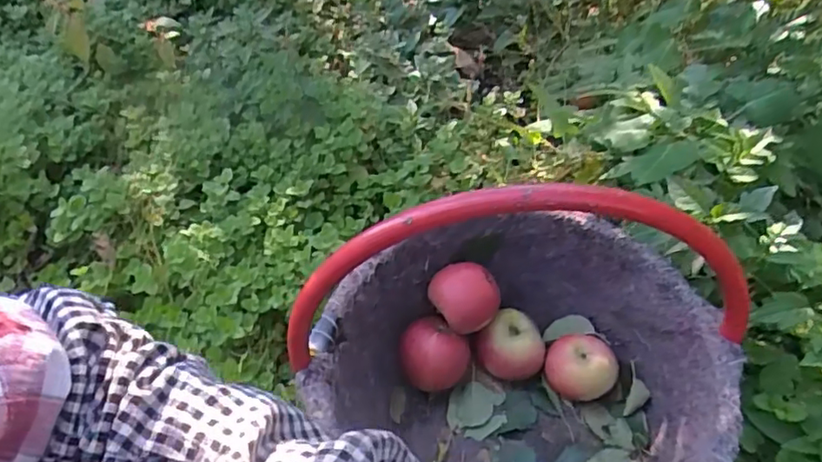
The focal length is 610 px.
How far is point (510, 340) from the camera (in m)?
0.690
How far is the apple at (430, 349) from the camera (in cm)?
71.9
